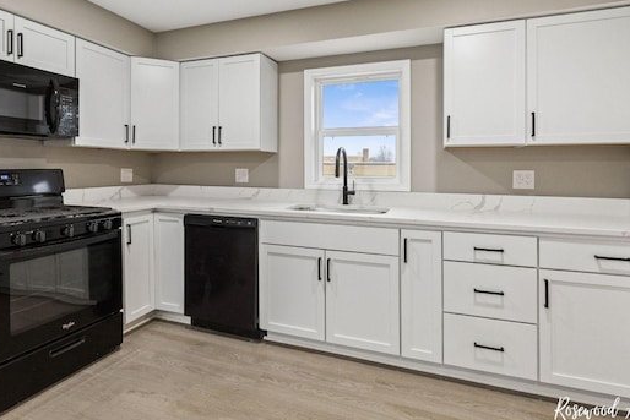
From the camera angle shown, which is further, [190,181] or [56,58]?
[190,181]

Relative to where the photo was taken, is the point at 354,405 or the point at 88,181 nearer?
the point at 354,405

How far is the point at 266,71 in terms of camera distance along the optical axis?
10.4 feet

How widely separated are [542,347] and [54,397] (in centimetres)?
254

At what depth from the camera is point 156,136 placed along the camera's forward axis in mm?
3255

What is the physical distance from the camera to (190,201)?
3.35 meters

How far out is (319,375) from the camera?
7.88 ft

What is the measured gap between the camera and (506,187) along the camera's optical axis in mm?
2801

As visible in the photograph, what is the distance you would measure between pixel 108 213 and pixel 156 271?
0.72 m

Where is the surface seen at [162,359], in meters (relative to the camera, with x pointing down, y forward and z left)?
(0.93, 2.53, 0.96)

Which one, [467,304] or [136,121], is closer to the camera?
[467,304]

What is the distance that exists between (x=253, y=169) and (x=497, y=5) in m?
2.15

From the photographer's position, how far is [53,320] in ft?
7.03

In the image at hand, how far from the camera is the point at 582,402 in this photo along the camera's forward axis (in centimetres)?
217

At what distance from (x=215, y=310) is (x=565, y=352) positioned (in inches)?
83.2

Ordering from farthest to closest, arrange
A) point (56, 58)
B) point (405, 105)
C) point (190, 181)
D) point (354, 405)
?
point (190, 181), point (405, 105), point (56, 58), point (354, 405)

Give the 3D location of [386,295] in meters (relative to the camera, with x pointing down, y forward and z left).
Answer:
(0.51, 2.47, -0.43)

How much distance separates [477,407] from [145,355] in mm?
1958

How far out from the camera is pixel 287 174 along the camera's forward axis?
3.40m

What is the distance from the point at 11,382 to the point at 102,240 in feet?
2.73

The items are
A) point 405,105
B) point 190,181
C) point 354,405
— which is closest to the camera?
point 354,405

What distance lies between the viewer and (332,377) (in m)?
2.38

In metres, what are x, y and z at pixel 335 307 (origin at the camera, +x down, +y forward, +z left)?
(0.62, 2.60, -0.13)
